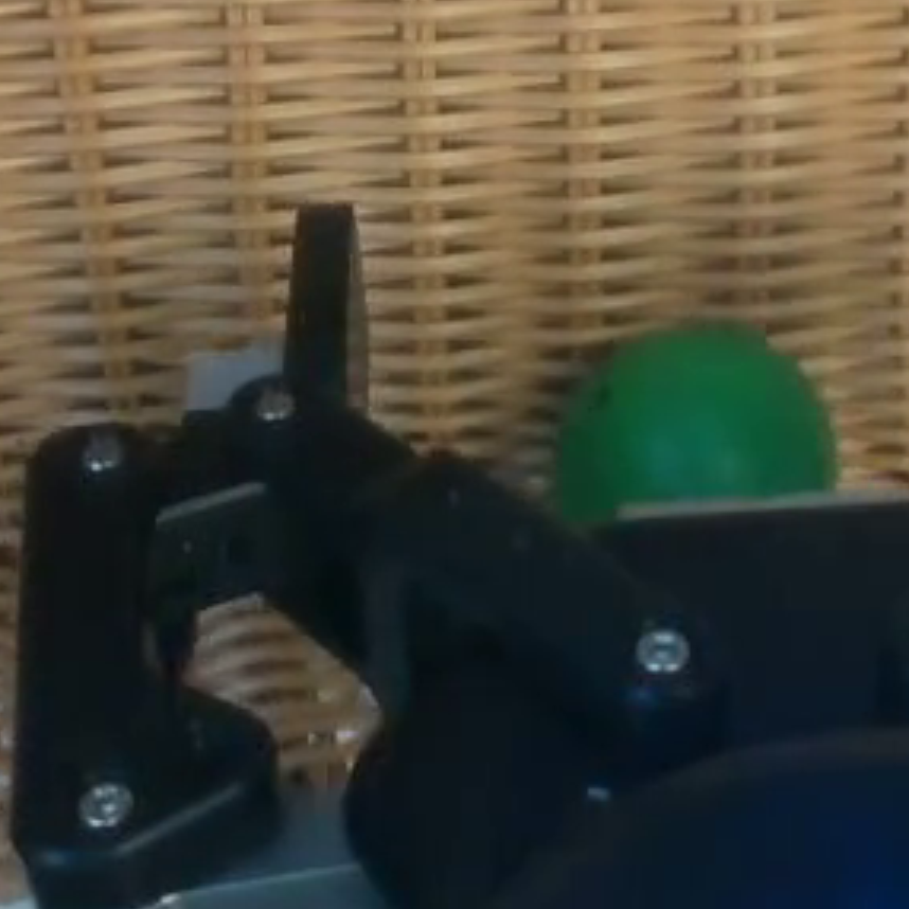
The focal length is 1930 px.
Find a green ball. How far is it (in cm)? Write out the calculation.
Location: (697, 411)
Opposite edges: (560, 437), (818, 398)
Size in pixels = sqrt((818 - 560)^2 + (437 - 398)^2) = 261 px
Physical size: about 4.0 cm
Depth = focal length * physical size / size in pixels = 1930 * 4.0 / 261 = 29.6 cm
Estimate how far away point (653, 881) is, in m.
0.12
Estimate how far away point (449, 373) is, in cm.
31.2
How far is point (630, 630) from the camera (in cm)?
13.7
